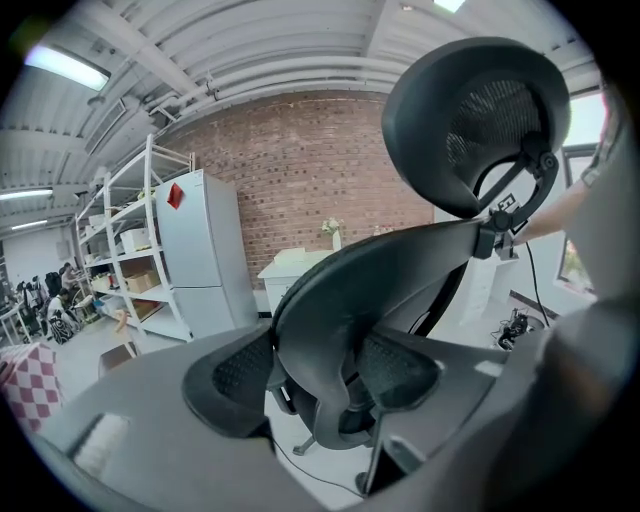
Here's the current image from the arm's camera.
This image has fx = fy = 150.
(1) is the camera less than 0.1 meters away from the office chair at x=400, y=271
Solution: yes
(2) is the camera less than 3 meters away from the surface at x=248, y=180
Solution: yes
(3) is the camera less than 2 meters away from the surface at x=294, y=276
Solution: yes
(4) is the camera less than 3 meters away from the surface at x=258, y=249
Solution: yes
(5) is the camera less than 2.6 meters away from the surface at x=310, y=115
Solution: yes
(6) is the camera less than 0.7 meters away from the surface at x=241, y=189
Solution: no
